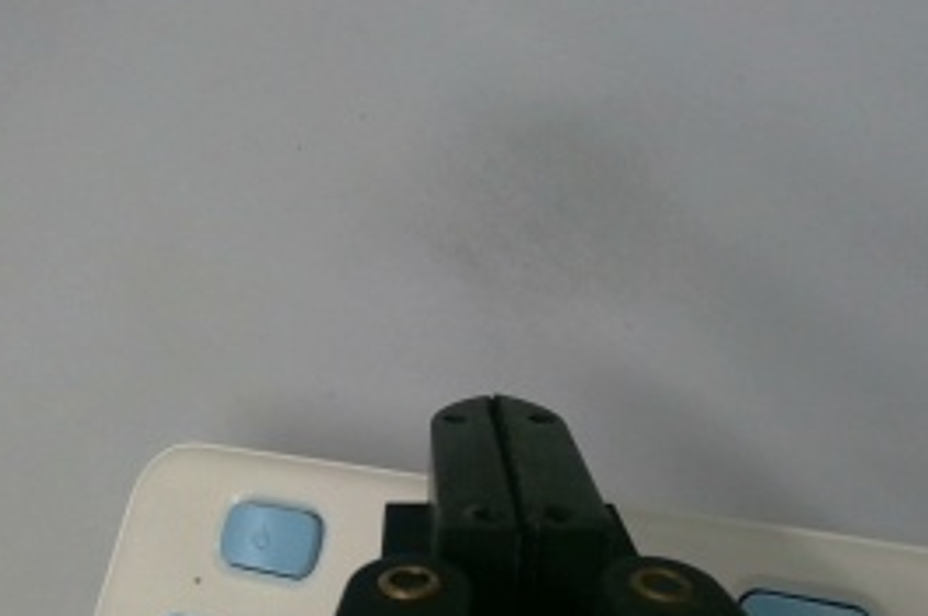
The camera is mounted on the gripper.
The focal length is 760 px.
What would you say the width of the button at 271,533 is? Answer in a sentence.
From the image, the width of the button at 271,533 is estimated at 12 mm.

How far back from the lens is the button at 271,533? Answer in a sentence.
Looking through the camera, the button at 271,533 is about 132 mm away.

